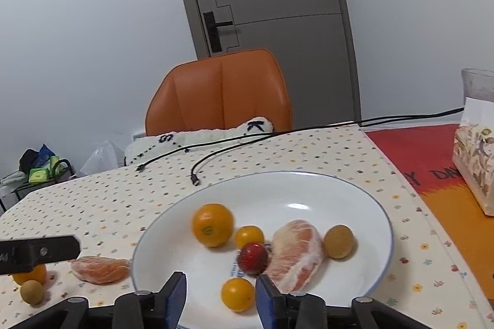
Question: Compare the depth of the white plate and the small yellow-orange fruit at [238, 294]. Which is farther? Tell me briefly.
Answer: The white plate, I'd say.

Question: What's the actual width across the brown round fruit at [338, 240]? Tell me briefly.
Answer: 2.7 centimeters, roughly.

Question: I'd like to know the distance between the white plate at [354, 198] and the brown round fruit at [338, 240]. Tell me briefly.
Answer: 5.2 centimeters or so.

